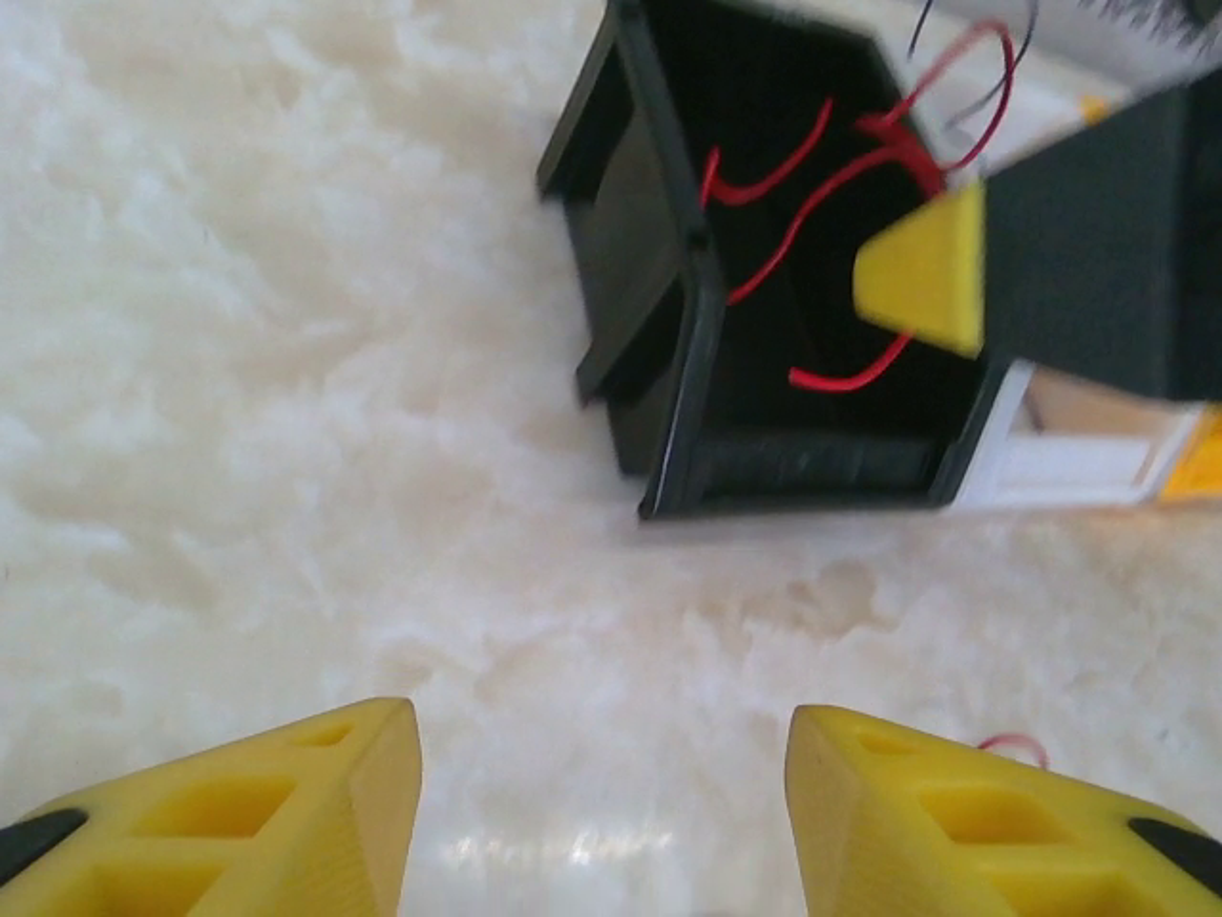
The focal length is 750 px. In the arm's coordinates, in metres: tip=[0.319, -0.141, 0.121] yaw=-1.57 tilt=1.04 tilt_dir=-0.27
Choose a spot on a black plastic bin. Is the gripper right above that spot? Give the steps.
Black plastic bin: at (684, 77)
Where the gripper would land: (417, 815)
Gap right in the picture ≈ 0.056 m
Gap up in the picture ≈ 0.249 m
Picture right, in the arm's axes = (cos(yaw), sin(yaw)) = (cos(-1.57), sin(-1.57)) = (0.001, -1.000)
Picture up, in the arm's axes = (-sin(yaw), cos(yaw)) = (1.000, 0.001)
Move = gap right · picture right + gap up · picture up = 0.056 · (0.001, -1.000) + 0.249 · (1.000, 0.001) = (0.249, -0.056) m
New position = tip + move = (0.319, -0.141) + (0.249, -0.056) = (0.568, -0.197) m
Length of the move = √(0.249² + (-0.056)²) = 0.255 m
Lined up (within 0.02 m)? 0.255 ≥ 0.02, so no
